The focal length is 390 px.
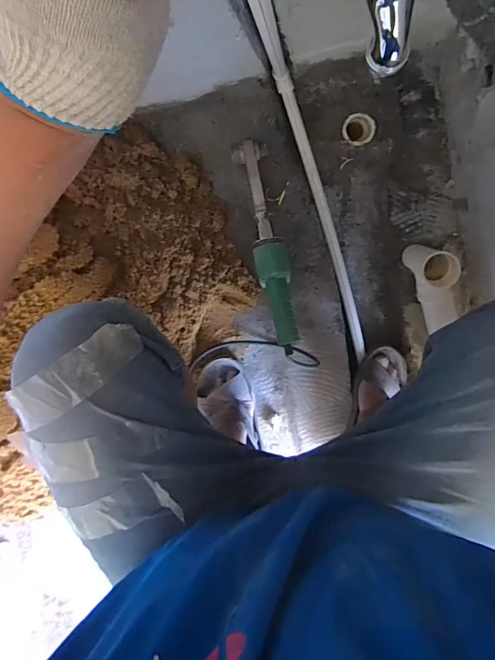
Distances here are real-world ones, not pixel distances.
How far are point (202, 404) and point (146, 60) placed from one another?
660 mm

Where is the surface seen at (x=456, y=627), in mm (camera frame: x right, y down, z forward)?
(98, 133, 216)

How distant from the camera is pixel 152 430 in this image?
408 millimetres

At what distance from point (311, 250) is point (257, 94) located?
0.959 feet

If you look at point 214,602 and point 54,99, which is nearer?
point 54,99

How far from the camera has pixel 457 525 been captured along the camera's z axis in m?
0.424

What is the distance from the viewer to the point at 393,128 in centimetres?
62.3

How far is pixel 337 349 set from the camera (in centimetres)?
74.5

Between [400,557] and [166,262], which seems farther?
[166,262]

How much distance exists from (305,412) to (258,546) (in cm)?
51.7

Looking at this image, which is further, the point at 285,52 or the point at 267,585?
the point at 285,52

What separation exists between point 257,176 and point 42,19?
46.7cm

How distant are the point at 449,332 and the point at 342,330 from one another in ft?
0.971

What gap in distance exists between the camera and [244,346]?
0.772m

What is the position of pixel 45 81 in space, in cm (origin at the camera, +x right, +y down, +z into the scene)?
(-9.5, -11.6, 16.1)

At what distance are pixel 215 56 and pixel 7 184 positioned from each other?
47.1cm

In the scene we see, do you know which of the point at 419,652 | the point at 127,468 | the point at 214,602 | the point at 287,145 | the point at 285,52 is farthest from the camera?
the point at 287,145

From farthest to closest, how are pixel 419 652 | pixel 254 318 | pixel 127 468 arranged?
pixel 254 318 > pixel 127 468 > pixel 419 652

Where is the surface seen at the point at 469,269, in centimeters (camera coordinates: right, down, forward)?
(38.3, -11.2, 65.7)

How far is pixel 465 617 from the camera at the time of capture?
0.219 metres

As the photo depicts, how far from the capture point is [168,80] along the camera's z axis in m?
0.531

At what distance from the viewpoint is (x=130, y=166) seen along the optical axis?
1.970 feet

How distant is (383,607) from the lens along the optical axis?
0.742ft
